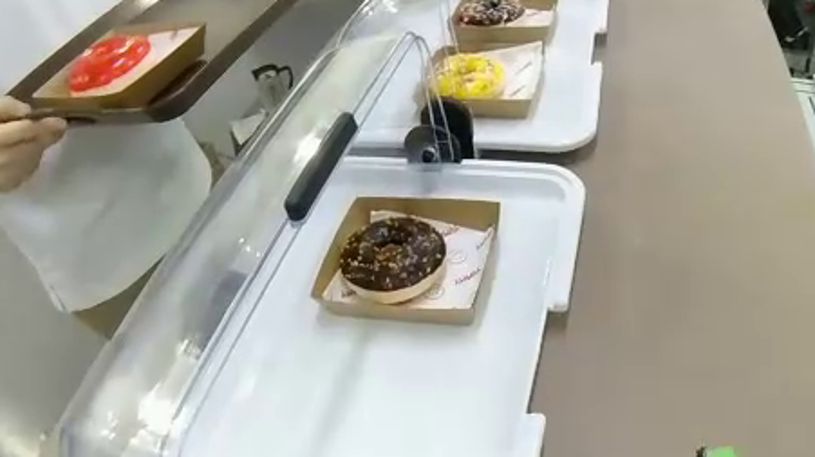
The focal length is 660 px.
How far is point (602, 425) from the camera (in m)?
0.465
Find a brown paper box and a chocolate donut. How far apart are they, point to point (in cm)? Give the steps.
Brown paper box: at (55, 94), depth ≈ 51.2 cm
Chocolate donut: at (393, 261), depth ≈ 54.1 cm
Gap across the image ≈ 35.8 cm
Depth gap = 54.1 − 51.2 = 2.9 cm
Straight-line distance = √(gap across the image² + depth gap²) = √(35.8² + 2.9²) = 35.9 cm
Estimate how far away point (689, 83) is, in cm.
75.6
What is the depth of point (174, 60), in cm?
52.2
